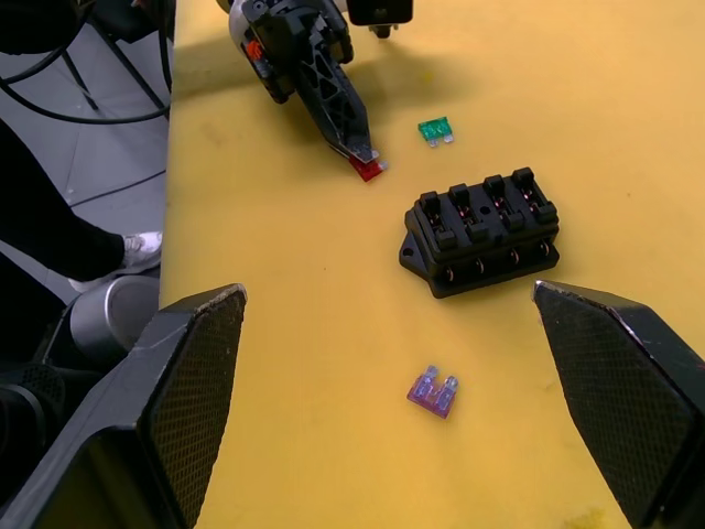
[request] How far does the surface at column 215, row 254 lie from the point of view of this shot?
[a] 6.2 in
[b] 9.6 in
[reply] b
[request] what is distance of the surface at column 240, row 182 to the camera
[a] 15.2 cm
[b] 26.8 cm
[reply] b
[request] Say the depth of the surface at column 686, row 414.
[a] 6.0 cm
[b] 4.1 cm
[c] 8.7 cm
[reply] a
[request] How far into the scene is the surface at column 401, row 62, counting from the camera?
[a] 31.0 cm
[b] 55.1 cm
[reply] a
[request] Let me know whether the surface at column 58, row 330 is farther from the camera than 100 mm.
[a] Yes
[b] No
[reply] a
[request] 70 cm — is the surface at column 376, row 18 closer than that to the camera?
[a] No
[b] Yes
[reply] b
